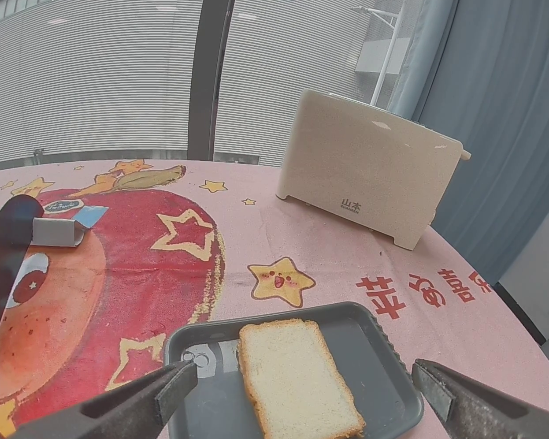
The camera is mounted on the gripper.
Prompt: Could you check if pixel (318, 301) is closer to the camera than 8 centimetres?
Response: nope

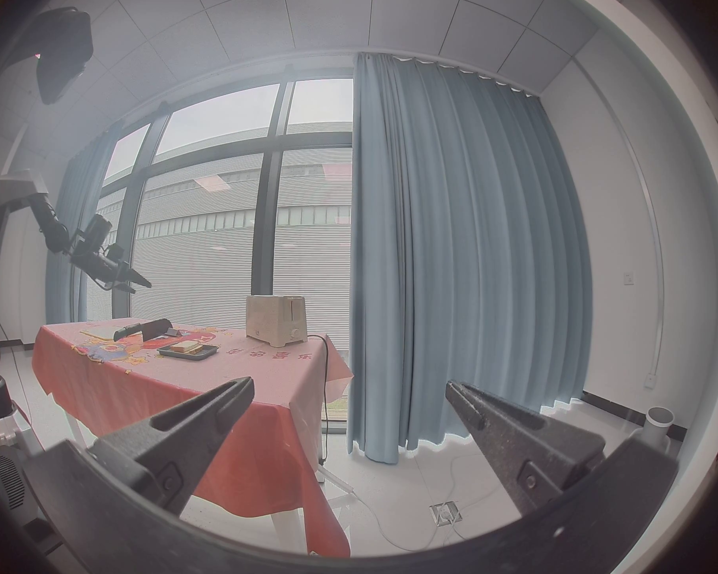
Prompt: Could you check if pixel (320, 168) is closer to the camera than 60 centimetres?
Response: nope

